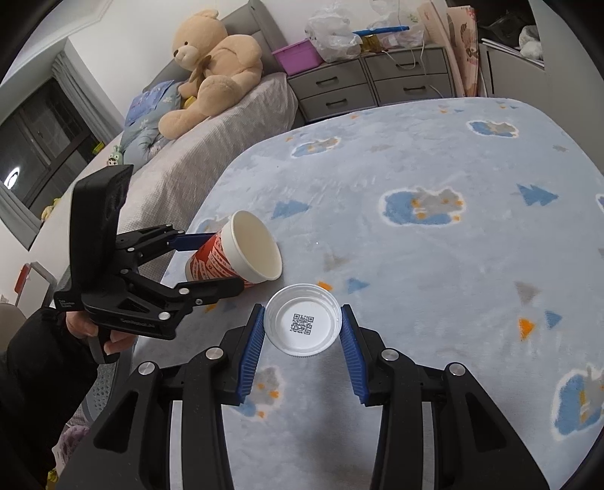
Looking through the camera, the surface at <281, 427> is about fourteen centimetres away.
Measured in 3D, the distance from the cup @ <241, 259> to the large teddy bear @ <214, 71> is one hundred forty-two centimetres.
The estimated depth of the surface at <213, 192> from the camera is forty-two centimetres.
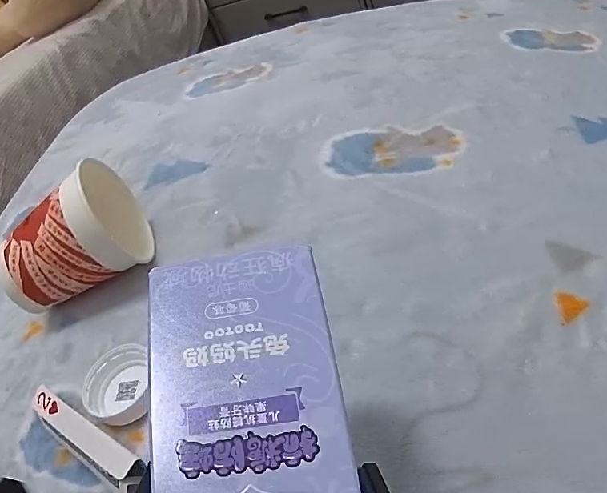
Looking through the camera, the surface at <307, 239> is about twenty-six centimetres away.
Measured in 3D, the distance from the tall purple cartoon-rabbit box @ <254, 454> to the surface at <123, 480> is eleven centimetres.
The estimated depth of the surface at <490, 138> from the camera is twenty-eight centimetres.
